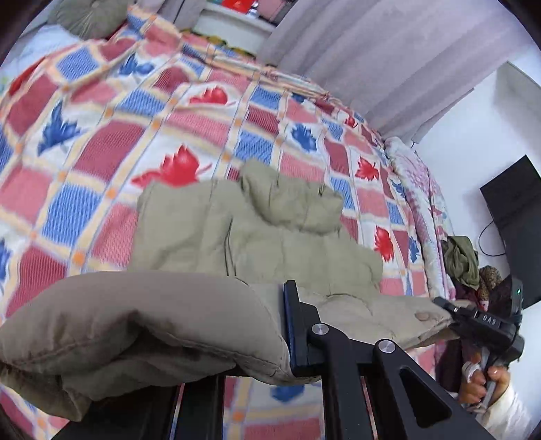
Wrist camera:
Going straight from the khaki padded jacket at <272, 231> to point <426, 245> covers 74.6 cm.
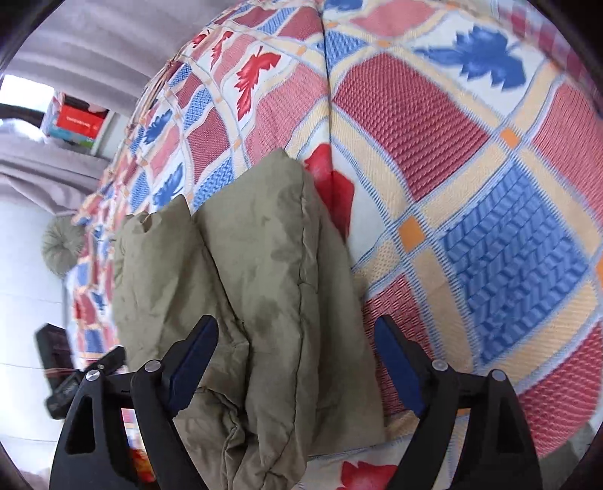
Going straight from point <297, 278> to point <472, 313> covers 11.3 cm.
